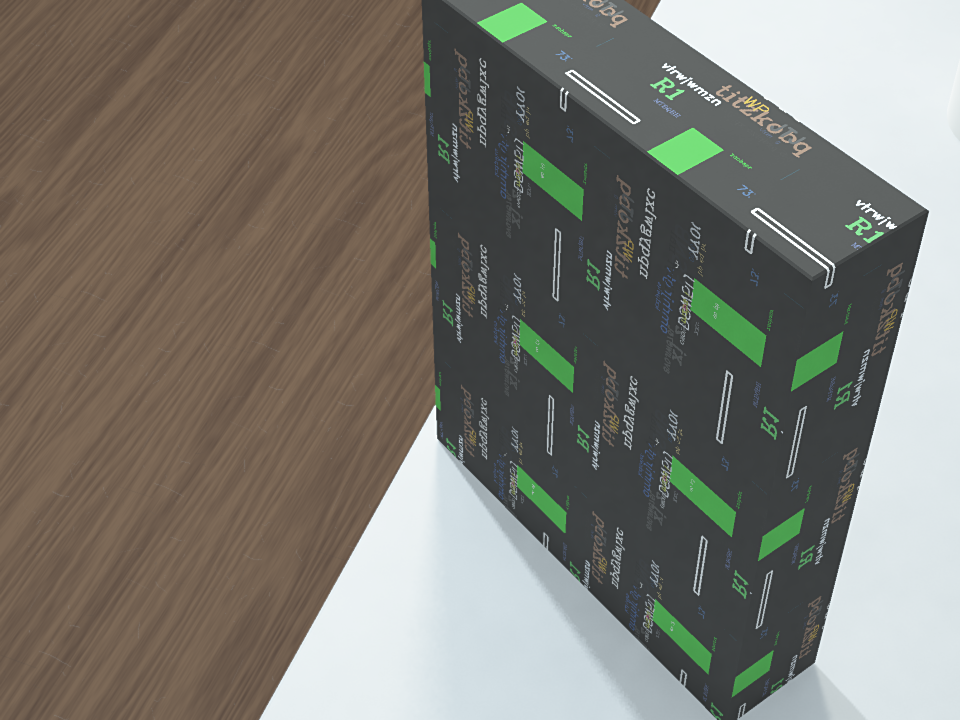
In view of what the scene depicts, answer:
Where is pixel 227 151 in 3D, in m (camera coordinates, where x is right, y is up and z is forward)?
(-0.361, 0.298, 2.386)

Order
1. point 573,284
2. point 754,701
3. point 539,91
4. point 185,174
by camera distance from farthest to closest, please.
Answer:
point 185,174
point 754,701
point 573,284
point 539,91

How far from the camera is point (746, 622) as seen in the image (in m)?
0.655

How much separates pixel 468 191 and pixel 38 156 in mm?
1826

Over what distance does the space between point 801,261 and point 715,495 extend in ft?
0.435

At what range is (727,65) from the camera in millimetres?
1036

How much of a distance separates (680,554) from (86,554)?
1.337 metres

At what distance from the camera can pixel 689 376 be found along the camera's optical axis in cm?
60.6

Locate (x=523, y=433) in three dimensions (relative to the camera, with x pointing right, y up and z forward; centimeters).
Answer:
(1.9, -3.3, 74.2)

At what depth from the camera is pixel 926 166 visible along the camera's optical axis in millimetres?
968

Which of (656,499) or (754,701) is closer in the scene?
(656,499)

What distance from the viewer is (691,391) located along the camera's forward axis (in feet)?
2.000

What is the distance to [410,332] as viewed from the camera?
213.5 cm

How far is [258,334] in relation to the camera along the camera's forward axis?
2.134 meters

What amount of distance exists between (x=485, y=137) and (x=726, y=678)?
0.243 m

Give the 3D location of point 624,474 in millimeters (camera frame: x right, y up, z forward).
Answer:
(59, -47, 682)

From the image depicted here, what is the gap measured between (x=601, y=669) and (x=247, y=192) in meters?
1.676

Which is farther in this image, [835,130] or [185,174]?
[185,174]

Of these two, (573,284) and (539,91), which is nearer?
(539,91)

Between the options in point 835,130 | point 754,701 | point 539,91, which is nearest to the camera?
point 539,91

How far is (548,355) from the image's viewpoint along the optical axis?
2.258 feet

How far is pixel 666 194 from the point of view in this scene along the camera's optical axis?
1.853ft

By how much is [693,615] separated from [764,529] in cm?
8.9
